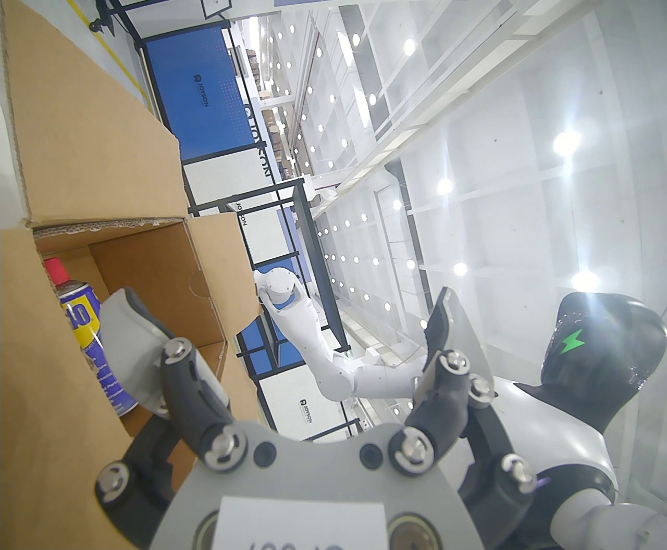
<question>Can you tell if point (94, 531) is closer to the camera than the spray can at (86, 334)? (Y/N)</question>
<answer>Y</answer>
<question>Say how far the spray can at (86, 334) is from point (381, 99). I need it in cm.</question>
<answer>694.2 centimeters</answer>
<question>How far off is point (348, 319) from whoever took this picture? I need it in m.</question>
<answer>8.587 meters</answer>
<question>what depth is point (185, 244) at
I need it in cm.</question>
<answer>40.4 centimeters</answer>
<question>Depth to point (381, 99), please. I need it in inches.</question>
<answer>218.3 inches</answer>
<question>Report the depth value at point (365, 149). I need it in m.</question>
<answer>6.288 meters</answer>
